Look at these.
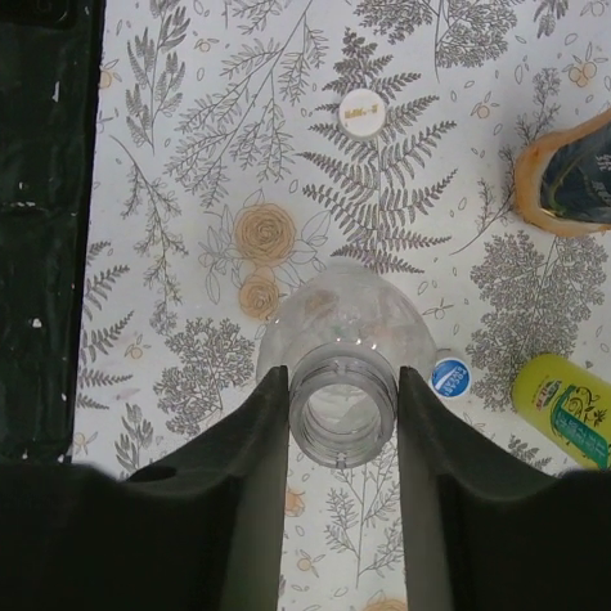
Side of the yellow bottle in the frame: right.
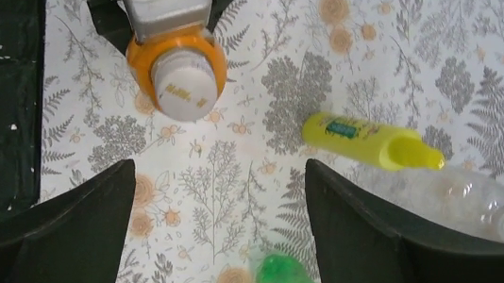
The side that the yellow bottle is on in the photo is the right.
